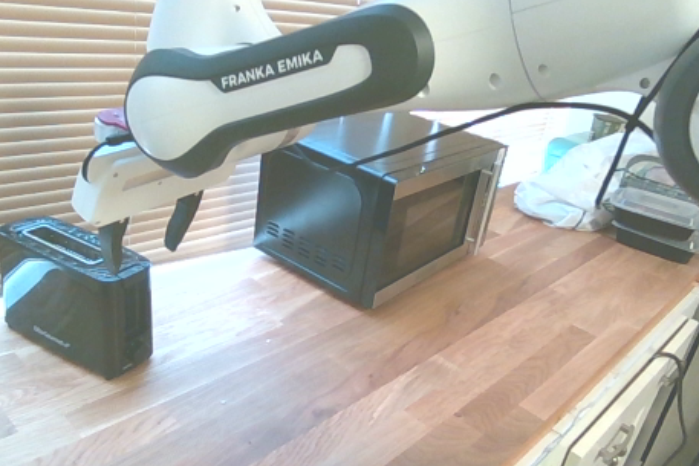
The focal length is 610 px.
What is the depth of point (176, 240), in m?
0.752
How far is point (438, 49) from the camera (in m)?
0.379
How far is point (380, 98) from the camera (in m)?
0.390
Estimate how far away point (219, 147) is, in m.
0.451
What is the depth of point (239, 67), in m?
0.418
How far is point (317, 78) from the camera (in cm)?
39.8
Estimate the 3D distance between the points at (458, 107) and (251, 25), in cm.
21.5
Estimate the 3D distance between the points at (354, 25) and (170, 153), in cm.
17.5
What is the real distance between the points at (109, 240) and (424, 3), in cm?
44.4
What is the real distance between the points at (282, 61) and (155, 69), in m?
0.108
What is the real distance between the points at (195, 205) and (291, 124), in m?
0.349
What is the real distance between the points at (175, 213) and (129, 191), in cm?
13.2
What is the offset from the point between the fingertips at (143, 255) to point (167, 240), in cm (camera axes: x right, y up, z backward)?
2.0, 1.9, -2.9
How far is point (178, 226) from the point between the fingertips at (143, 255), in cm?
5.4
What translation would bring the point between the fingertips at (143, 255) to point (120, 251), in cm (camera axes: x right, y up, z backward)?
-0.3, 0.6, 6.3
